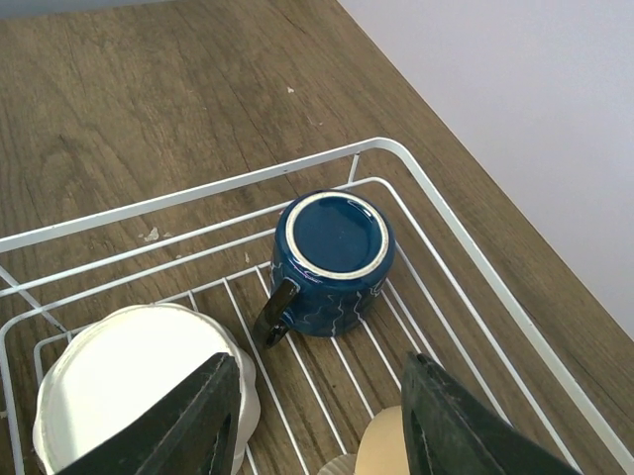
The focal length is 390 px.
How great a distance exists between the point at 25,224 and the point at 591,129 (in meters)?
0.509

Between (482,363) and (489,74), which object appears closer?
(482,363)

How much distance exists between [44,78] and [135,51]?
10.4cm

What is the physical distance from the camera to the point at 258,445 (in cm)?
27.8

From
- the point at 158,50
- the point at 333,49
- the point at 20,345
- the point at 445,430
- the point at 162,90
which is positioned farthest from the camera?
the point at 333,49

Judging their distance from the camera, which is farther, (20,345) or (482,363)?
(482,363)

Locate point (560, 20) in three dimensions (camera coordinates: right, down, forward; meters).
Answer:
(0.215, -0.191, 0.336)

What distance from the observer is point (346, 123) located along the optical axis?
0.462 metres

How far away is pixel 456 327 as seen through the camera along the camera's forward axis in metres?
0.353

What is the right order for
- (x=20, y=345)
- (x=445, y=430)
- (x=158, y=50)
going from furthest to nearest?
(x=158, y=50) → (x=20, y=345) → (x=445, y=430)

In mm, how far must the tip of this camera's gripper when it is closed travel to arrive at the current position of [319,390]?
227

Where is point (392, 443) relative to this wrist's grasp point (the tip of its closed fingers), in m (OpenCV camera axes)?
(0.038, 0.070, 0.099)

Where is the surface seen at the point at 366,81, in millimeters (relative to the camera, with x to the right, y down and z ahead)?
(67, -206, 508)

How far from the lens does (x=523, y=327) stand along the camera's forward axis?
0.238 metres

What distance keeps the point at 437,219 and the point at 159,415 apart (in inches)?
15.12

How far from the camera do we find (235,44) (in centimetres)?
50.1

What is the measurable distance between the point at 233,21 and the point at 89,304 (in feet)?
1.368

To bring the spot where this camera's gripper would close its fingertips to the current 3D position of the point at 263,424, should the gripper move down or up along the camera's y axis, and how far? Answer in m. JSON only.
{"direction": "down", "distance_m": 0.104}

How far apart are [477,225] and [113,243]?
36.3 cm

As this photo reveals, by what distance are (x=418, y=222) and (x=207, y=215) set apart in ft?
0.704

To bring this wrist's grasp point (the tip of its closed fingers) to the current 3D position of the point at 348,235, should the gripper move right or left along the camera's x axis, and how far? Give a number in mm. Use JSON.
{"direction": "right", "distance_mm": 21}

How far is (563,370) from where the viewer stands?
222 millimetres

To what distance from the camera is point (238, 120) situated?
43.5 centimetres

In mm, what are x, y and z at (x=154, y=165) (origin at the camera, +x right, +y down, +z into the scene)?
(-161, -72, 385)

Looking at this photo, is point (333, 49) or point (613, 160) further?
point (333, 49)

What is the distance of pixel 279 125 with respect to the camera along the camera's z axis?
441 millimetres

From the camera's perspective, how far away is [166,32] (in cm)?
49.0
